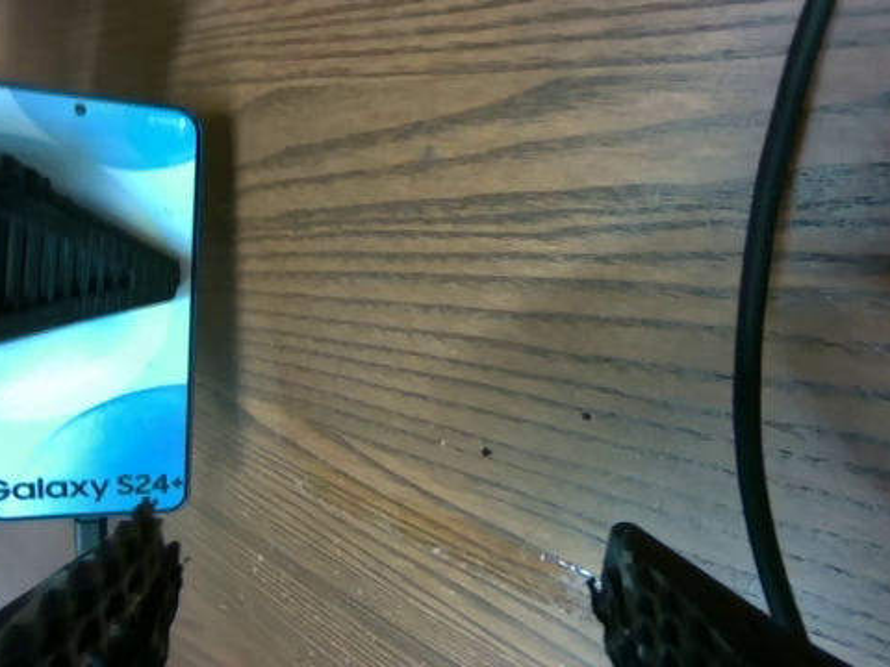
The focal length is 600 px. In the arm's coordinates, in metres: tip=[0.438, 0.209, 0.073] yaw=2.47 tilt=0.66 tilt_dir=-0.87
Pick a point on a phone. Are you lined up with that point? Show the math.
Phone: at (89, 404)
Spot straight below the gripper: (586, 392)
Error right in the image: about -0.160 m
Error up in the image: about -0.029 m
Image right, in the arm's axes = (cos(yaw), sin(yaw)) = (cos(2.47), sin(2.47)) = (-0.783, 0.622)
Image up, in the arm's axes = (-sin(yaw), cos(yaw)) = (-0.622, -0.783)
Move = error right * image right + error up * image up = -0.160 * (-0.783, 0.622) + (-0.029) * (-0.622, -0.783) = (0.143, -0.077) m
New position = tip + move = (0.438, 0.209) + (0.143, -0.077) = (0.581, 0.132) m
Distance to move = sqrt(0.143^2 + (-0.077)^2) = 0.162 m
Lined up (within 0.02 m)? 0.162 >= 0.02, so no
